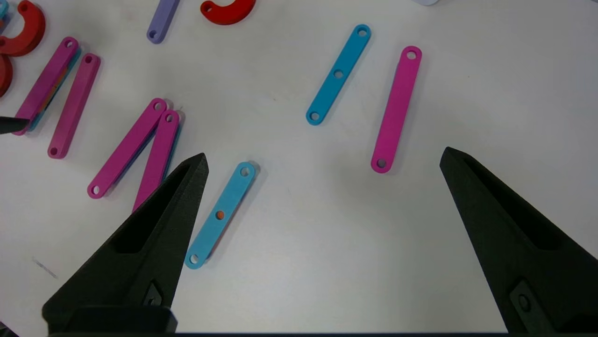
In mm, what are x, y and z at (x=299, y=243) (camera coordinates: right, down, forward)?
(-2, 71, 304)

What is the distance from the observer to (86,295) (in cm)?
7.0

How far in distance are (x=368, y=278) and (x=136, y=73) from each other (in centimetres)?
34.0

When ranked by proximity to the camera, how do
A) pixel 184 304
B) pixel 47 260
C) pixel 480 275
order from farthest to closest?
pixel 47 260 → pixel 184 304 → pixel 480 275

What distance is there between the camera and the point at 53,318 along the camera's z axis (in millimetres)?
65

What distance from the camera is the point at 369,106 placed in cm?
31.4

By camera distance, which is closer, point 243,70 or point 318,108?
point 318,108

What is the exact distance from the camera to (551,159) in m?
0.29

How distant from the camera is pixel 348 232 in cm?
30.0

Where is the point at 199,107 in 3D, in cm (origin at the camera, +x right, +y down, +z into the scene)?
(-11.3, -7.1, 33.6)

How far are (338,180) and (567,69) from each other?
25.0 cm

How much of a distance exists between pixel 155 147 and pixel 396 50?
27.6cm

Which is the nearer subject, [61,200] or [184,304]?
[184,304]

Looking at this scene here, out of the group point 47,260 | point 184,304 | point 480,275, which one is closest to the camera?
point 480,275

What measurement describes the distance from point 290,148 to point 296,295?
0.15 metres

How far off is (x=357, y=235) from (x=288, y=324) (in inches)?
4.30

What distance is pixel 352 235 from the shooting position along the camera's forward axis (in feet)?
0.98

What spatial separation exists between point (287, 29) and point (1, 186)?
0.38 metres

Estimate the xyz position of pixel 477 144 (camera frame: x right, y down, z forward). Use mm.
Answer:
(173, -28, 298)

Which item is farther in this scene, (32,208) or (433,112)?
(32,208)

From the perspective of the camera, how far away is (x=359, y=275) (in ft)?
0.96

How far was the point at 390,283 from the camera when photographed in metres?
0.29

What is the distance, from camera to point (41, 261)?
334mm
